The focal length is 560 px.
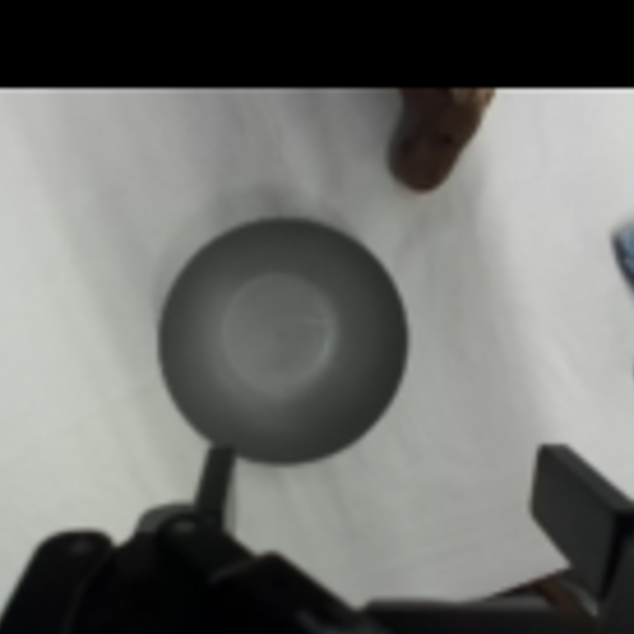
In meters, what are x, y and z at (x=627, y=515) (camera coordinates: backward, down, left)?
(-0.112, 0.040, -0.063)

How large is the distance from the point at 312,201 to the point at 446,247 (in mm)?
111

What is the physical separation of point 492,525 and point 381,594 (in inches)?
4.62

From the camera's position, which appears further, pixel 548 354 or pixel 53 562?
pixel 548 354

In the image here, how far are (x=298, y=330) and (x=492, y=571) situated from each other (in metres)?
0.280

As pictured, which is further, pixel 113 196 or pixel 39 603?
pixel 113 196

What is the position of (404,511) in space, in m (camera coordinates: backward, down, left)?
(-0.475, 0.170, -0.077)

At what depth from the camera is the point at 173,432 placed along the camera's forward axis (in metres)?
0.456

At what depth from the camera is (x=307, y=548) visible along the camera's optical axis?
0.474 m

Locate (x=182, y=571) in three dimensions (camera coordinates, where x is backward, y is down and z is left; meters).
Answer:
(-0.091, 0.044, 0.023)

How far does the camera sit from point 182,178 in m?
0.438

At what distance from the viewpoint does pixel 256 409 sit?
0.448m

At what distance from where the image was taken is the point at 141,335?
447mm

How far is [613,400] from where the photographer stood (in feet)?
1.564

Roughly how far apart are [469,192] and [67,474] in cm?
40.1

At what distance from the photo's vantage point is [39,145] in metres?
0.428

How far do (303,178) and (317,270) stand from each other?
0.236 feet

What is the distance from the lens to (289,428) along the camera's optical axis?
44.3 cm

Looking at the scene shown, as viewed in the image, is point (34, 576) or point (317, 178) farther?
point (317, 178)

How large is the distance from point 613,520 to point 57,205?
431mm

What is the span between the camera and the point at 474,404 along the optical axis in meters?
0.470
